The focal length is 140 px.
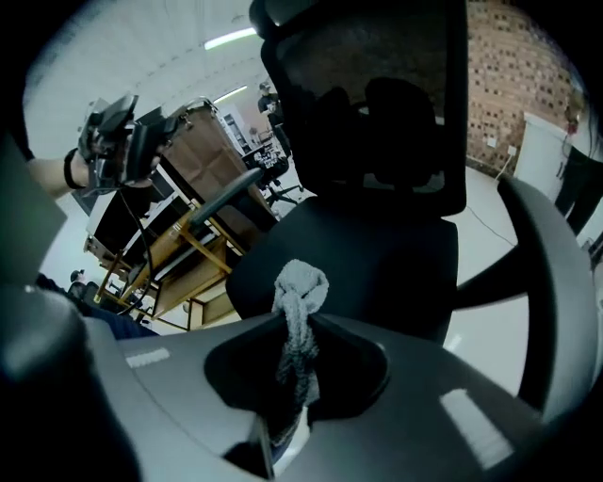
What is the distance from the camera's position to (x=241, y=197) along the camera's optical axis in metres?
0.38

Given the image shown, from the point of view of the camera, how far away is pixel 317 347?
8.9 centimetres

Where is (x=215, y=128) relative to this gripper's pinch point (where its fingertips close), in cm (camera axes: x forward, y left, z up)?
(37.4, 38.4, 55.9)

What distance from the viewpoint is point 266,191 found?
151.0 cm

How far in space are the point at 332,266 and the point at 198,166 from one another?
71.9cm

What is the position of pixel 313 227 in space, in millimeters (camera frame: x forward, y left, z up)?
(409, -31, 40)

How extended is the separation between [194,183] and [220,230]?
0.27 meters

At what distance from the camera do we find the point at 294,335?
8.9cm

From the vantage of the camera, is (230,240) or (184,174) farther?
(230,240)

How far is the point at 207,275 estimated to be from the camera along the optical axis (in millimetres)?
559

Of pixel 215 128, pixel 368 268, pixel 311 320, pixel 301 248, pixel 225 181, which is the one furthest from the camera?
pixel 225 181

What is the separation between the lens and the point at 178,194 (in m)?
0.53

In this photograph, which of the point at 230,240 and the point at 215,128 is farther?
the point at 230,240

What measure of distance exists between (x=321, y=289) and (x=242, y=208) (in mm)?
376

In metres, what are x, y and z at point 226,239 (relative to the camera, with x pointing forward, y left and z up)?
(0.721, 0.412, 0.009)

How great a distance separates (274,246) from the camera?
41.1 cm

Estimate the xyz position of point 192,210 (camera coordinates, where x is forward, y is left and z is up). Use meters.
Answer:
(0.570, 0.519, 0.146)

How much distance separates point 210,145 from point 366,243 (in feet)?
2.45

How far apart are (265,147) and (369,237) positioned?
3.928ft

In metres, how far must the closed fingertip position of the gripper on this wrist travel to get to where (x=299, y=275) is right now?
0.03

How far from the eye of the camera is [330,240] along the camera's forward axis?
1.165ft

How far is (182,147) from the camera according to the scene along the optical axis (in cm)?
44.9

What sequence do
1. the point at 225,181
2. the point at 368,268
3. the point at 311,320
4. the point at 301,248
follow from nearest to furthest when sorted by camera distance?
the point at 311,320, the point at 368,268, the point at 301,248, the point at 225,181

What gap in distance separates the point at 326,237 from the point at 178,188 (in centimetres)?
70.1

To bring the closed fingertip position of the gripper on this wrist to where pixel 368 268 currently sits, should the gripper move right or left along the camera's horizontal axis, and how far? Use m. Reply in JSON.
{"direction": "right", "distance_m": 0.141}
